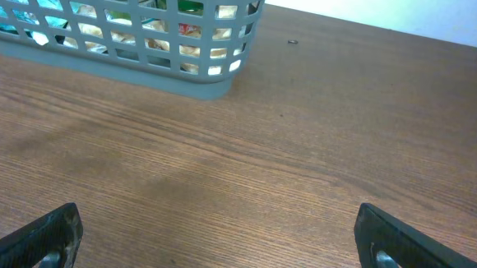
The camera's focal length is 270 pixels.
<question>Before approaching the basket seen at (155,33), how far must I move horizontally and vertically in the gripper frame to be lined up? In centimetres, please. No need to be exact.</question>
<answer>7cm left and 4cm up</answer>
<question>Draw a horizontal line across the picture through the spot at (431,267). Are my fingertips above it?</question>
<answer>yes</answer>
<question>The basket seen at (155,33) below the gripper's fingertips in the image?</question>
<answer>no</answer>
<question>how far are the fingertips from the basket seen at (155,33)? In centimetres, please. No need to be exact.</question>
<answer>22cm</answer>
